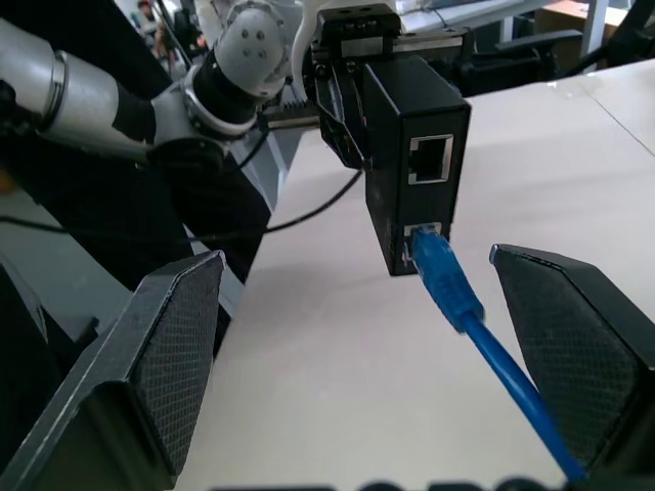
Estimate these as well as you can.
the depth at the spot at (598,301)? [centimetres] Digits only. 6.7
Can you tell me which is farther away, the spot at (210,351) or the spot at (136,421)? spot at (210,351)
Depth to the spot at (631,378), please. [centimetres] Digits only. 5.8
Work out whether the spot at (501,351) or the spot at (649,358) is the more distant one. spot at (501,351)
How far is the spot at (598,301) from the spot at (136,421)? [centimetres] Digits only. 7.7
